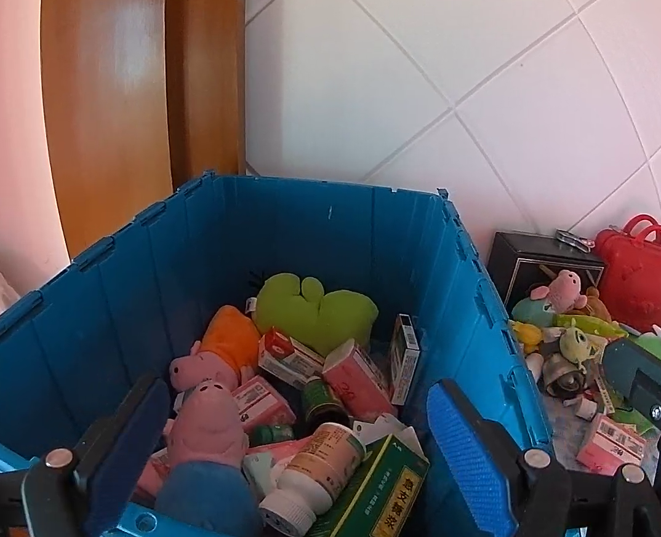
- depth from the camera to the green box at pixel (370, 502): 25.7 cm
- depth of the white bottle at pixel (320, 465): 27.3 cm
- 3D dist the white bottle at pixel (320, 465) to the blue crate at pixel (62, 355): 24.9 cm
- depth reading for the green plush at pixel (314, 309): 59.7 cm
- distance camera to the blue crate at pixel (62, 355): 27.4 cm
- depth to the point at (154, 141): 59.8 cm
